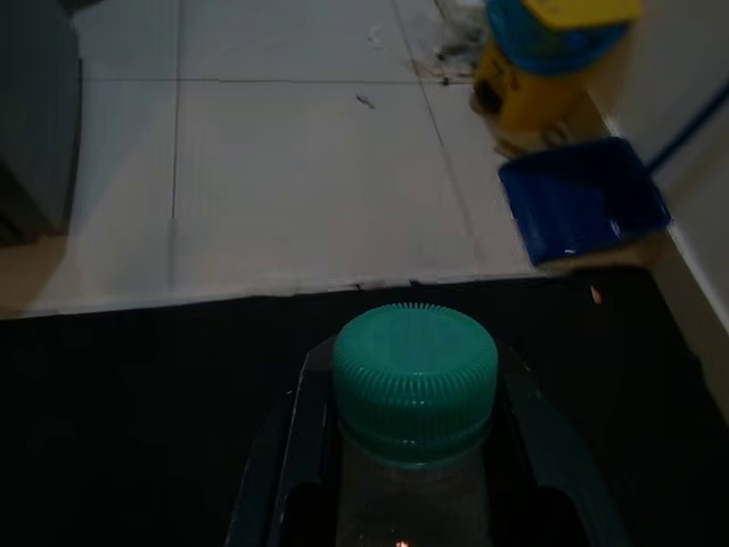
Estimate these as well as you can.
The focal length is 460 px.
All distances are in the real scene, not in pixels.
Find the distance between the point at (491,120) and the point at (91,252). No need to be exact. Tell me briefly.
800 mm or so.
Which object, the point at (153,54) or the point at (91,252), has more distance to the camera? Tell me briefly.
Looks like the point at (153,54).
In this picture, how far from the camera is the point at (709,270)? No need to be exact. Answer in a sentence.
The camera is 714 mm from the point at (709,270).
Compare the depth of the point at (671,152) and the point at (491,120). Which is farther? Answer in a sentence.
The more distant is the point at (491,120).
What distance separates the point at (336,421) from the point at (671,152)? No need to be exact. Answer in a sentence.
I'd say 889 mm.
